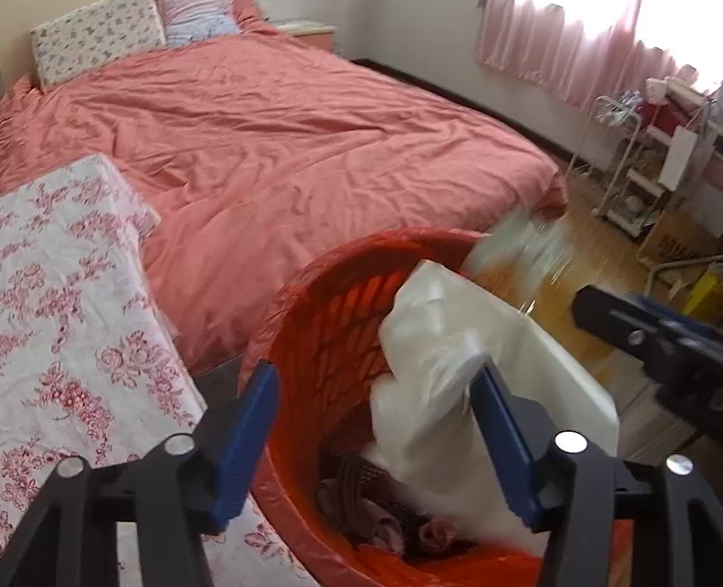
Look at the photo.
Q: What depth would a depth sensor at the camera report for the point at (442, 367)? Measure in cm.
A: 11.7 cm
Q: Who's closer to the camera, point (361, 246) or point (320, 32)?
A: point (361, 246)
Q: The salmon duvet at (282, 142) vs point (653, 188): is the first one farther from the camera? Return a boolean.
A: false
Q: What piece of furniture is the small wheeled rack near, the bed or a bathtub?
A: The bed
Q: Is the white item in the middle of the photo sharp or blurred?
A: Partly blurred, as if moving
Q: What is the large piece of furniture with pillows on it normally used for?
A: Sleeping
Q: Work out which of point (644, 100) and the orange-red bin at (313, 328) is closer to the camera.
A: the orange-red bin at (313, 328)
